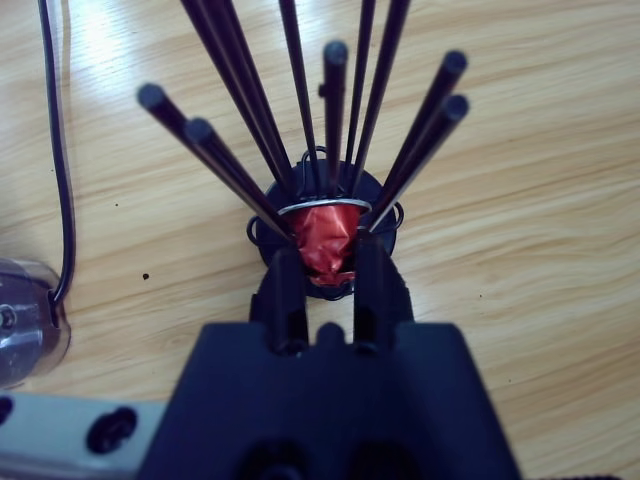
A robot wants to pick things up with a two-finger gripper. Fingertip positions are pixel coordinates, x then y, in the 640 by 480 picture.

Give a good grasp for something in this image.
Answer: [[194, 219], [270, 138]]

